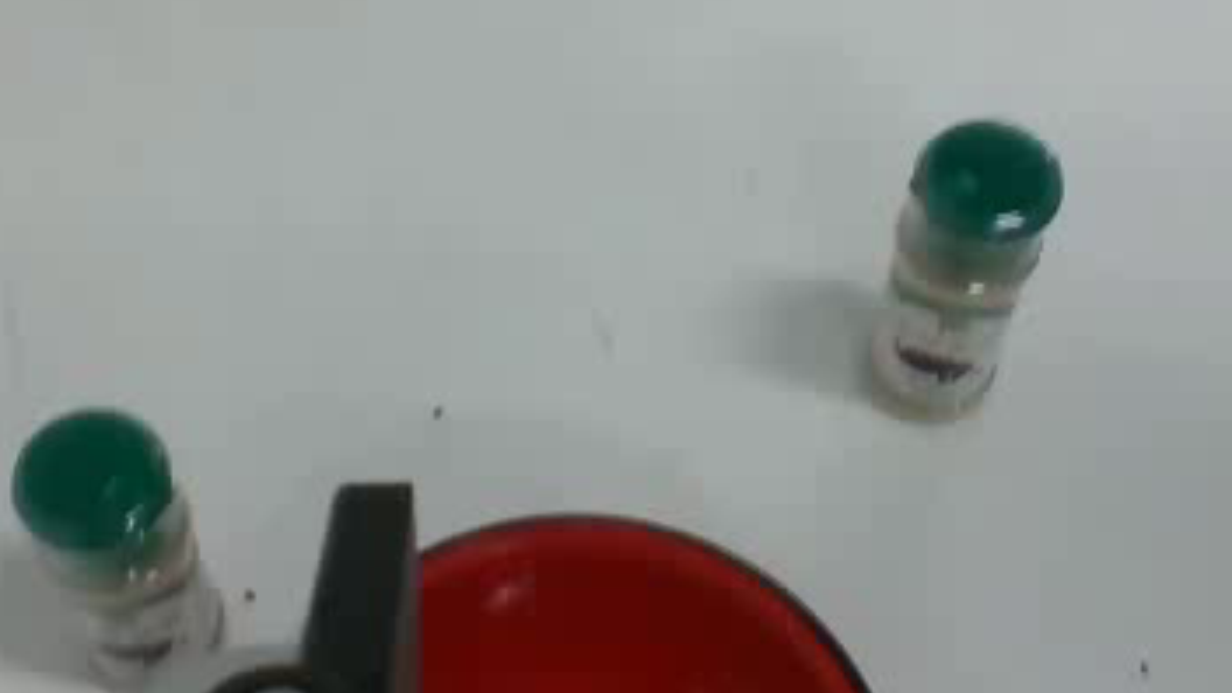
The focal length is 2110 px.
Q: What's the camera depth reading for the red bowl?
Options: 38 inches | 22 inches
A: 22 inches
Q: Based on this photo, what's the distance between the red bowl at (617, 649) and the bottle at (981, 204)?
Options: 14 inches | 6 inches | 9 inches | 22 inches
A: 6 inches
